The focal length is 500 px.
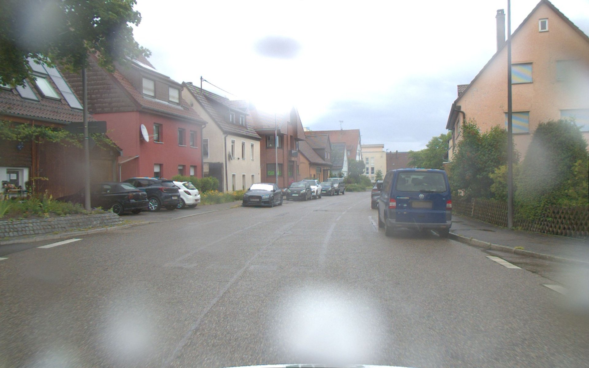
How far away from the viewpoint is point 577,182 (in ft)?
44.0

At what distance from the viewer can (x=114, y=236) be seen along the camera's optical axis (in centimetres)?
1349

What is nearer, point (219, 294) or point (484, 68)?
point (219, 294)

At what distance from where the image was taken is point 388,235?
14.8 m

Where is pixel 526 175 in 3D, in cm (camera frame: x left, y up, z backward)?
(-666, 16, -1454)

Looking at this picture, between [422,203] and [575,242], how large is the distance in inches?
152

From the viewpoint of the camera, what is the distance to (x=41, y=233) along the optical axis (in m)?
12.3

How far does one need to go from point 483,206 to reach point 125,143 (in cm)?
2000

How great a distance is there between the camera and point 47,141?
22.0 meters

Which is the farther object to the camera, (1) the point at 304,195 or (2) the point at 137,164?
(1) the point at 304,195

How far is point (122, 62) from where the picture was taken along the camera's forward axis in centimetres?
1463

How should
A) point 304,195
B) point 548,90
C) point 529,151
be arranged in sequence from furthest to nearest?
point 304,195, point 548,90, point 529,151

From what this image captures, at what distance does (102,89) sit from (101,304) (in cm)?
2548

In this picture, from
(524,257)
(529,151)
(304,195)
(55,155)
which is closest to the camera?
(524,257)

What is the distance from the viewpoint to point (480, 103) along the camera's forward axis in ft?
91.2

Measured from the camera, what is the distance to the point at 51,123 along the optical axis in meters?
21.3

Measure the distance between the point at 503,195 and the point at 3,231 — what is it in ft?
50.9

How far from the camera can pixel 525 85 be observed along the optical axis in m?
27.2

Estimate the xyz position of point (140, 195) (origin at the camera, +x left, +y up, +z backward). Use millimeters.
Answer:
(6874, -587, -21408)

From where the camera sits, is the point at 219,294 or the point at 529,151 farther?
the point at 529,151

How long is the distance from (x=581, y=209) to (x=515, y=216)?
10.6ft

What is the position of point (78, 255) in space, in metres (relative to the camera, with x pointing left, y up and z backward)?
(4.54, -1.47, -10.21)

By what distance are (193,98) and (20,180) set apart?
844 inches
